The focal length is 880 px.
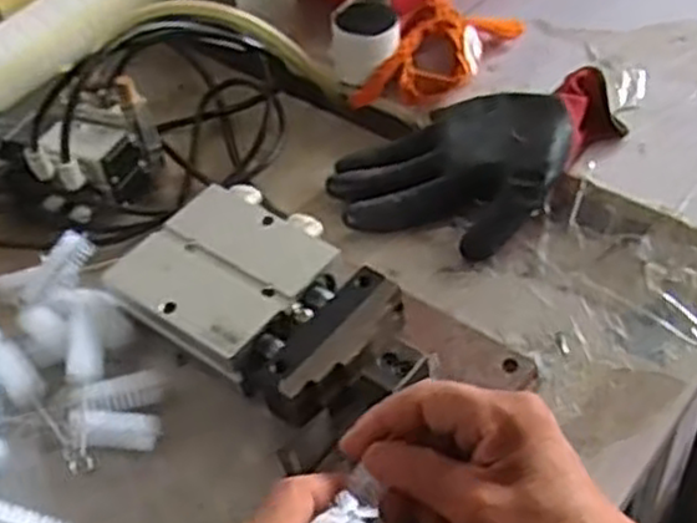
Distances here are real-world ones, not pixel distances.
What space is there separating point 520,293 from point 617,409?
0.104 meters

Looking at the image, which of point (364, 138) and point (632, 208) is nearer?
point (632, 208)

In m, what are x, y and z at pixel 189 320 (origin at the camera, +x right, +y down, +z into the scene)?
(-0.090, 0.034, 0.518)

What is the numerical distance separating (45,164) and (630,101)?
418 mm

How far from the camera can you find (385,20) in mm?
680

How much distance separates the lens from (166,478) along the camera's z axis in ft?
1.626

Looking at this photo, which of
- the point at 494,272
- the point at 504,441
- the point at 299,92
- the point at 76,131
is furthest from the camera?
the point at 299,92

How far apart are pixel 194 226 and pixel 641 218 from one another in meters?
0.291

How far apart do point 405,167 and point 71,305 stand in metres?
0.238

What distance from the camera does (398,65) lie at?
681 mm

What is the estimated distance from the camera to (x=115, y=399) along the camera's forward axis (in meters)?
0.515

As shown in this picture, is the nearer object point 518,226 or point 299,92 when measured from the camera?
point 518,226

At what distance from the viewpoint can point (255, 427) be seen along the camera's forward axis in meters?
0.511

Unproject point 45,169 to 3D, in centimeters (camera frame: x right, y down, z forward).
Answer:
(-20.0, -6.0, 61.9)

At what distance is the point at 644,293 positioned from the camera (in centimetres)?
54.4

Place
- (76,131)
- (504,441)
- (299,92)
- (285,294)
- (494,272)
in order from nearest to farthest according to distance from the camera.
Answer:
(504,441) → (285,294) → (494,272) → (76,131) → (299,92)

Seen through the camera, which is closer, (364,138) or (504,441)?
(504,441)

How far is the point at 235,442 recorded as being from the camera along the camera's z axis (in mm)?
507

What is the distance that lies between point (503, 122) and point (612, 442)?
243 millimetres

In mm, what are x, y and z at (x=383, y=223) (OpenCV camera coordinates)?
(25, -26, 610)

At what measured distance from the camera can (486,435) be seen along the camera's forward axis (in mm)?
396

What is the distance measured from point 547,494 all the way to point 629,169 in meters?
0.292

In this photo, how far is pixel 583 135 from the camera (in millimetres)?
609
